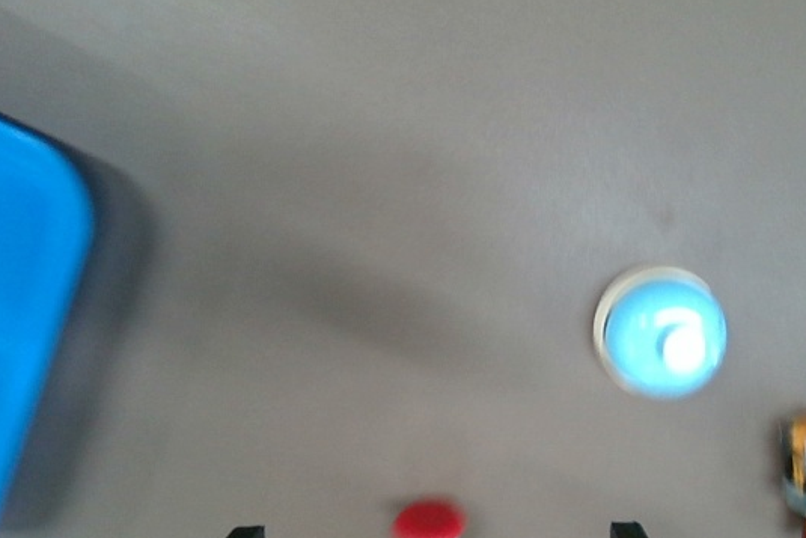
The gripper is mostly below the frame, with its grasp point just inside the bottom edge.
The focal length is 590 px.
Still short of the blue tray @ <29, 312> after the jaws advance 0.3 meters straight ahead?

No.

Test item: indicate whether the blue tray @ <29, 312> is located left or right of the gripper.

Left.

